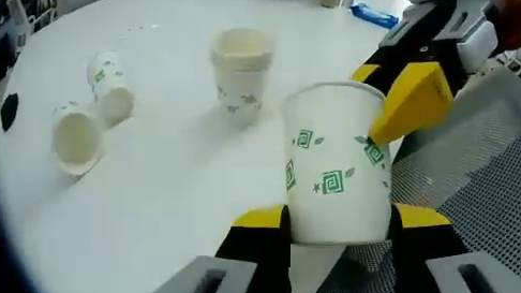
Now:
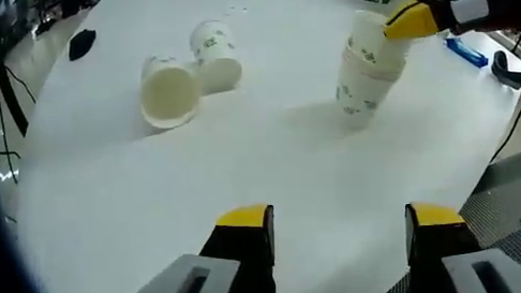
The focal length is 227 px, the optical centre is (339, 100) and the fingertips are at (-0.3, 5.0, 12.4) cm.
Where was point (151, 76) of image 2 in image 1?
[56, 127]
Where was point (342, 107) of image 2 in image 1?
[226, 107]
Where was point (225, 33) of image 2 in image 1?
[113, 62]
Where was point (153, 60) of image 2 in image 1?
[56, 111]
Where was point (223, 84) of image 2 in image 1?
[121, 113]
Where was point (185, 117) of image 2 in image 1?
[96, 156]
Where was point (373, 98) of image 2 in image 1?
[250, 91]
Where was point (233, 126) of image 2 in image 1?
[136, 153]
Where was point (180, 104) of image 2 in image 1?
[88, 146]
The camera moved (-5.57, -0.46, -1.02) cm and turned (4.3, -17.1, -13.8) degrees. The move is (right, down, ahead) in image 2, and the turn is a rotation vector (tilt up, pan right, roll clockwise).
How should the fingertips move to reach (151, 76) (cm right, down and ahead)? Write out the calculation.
Same point in image 1: (56, 127)
Lens distortion: too large to triangulate
Estimated depth ≈ 16.6 cm
Right of the camera ≈ -18.6 cm
Down from the camera ≈ -2.4 cm
Offset = (right, down, depth) − fingertips = (-18.6, -2.4, 16.6) − (-0.3, 5.0, 12.4) = (-18.3, -7.4, 4.2) cm
Between the fingers? no
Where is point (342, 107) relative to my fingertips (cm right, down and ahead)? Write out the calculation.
Same point in image 1: (226, 107)
Lens distortion: too large to triangulate
Estimated depth ≈ 27.8 cm
Right of the camera = (x − centre x) × depth / focal length = (342 − 339) × 27.8 / 227 = 0.4 cm
Down from the camera = (y − centre y) × depth / focal length = (107 − 100) × 27.8 / 227 = 0.9 cm
Offset = (right, down, depth) − fingertips = (0.4, 0.9, 27.8) − (-0.3, 5.0, 12.4) = (0.7, -4.1, 15.4) cm
Between the fingers? no
